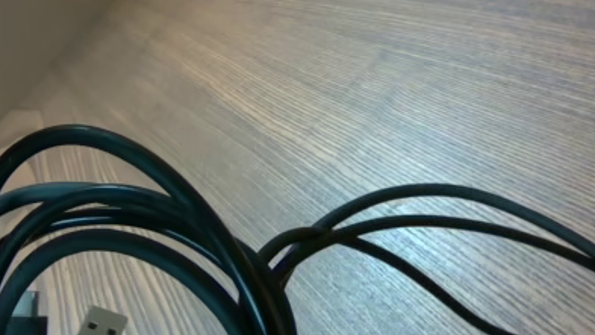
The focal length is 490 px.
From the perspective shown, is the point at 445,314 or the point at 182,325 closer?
the point at 445,314

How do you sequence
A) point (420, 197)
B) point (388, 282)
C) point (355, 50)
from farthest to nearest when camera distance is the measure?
1. point (355, 50)
2. point (420, 197)
3. point (388, 282)

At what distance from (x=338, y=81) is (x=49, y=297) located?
31.0 centimetres

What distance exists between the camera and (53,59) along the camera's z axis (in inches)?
32.01

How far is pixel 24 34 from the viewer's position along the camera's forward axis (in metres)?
0.776

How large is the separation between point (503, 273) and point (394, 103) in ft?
0.458

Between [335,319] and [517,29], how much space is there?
8.05 inches

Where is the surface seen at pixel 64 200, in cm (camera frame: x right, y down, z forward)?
(-4.8, 0.7, 9.9)

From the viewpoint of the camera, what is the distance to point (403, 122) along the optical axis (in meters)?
0.314

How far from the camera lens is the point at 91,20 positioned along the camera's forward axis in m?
0.821

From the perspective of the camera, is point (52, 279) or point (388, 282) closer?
point (388, 282)

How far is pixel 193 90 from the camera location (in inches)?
19.24

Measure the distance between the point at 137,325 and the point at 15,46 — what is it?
63.2 cm

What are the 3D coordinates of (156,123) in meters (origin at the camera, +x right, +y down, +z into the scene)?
(-0.141, -0.043, 0.491)

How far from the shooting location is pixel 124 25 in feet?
2.347

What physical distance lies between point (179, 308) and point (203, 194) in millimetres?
95

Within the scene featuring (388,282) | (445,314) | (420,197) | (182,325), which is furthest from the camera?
(182,325)

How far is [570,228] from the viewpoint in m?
0.222

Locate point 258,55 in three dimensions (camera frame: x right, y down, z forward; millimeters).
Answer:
(-36, -101, 457)

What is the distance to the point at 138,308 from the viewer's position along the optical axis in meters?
0.343

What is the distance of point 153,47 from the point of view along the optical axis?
60.8 centimetres

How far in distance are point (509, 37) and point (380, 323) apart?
0.190 meters

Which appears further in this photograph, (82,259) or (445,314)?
(82,259)
